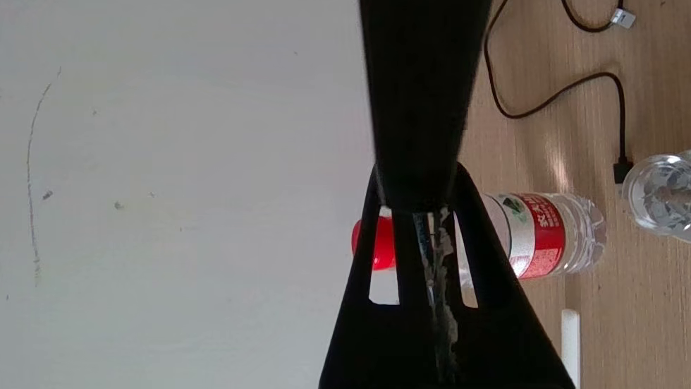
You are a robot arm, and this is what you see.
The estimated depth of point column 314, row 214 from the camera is 46.5cm.
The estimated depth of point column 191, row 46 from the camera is 42.3cm.
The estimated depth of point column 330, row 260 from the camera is 47.2cm.
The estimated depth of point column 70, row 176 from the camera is 38.2cm.
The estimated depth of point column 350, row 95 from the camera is 49.1cm.
